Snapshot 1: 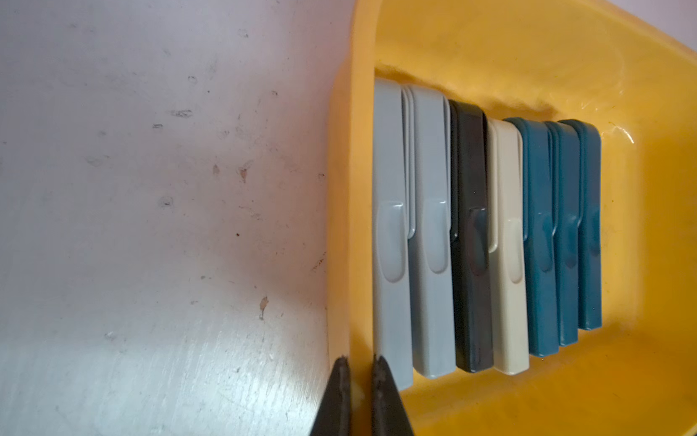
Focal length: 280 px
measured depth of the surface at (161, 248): 12.5 centimeters
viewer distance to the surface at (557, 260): 18.1 centimeters
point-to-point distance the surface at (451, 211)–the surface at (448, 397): 11.2 centimeters
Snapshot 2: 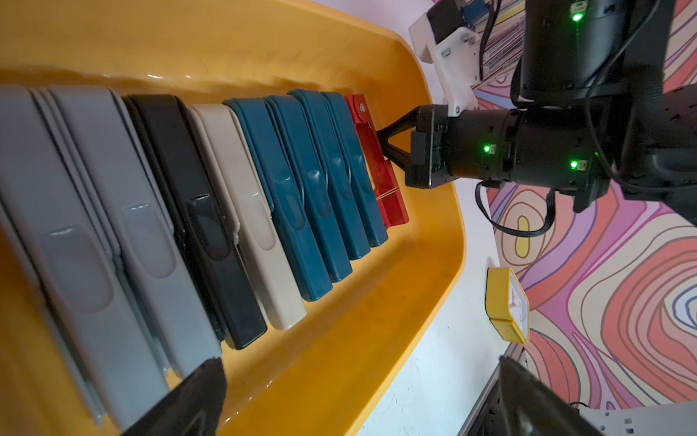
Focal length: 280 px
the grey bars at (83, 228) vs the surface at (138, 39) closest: The grey bars at (83, 228)
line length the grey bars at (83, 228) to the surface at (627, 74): 31.0 centimeters
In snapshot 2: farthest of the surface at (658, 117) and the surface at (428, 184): The surface at (428, 184)
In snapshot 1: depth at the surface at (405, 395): 16.4 centimeters
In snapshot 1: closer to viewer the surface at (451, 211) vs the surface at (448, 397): The surface at (451, 211)
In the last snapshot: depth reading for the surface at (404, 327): 24.0 centimeters
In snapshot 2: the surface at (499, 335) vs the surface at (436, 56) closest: The surface at (436, 56)
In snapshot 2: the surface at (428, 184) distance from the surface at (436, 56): 10.9 centimeters
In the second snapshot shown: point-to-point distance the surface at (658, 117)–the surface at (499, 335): 51.4 centimeters
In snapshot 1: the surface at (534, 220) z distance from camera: 16.9 centimeters
